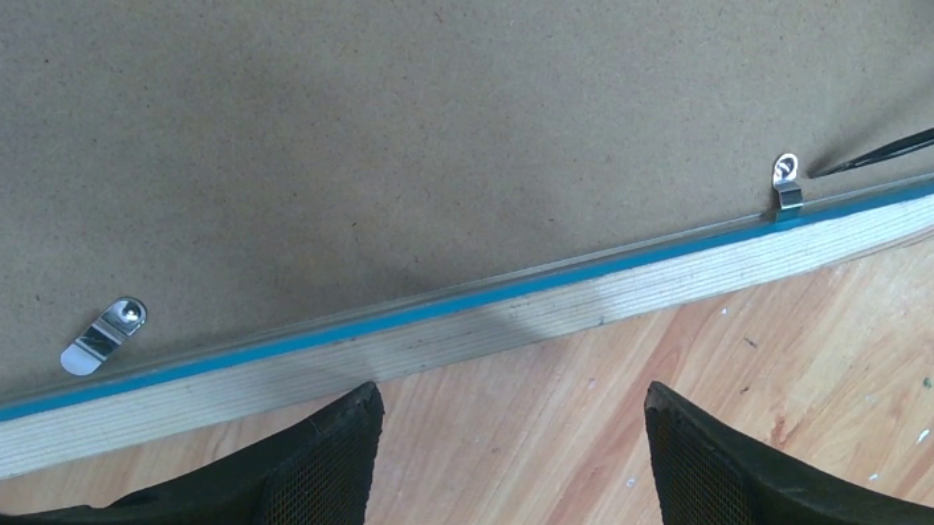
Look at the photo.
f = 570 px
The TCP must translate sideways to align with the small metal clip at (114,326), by 0.09 m left.
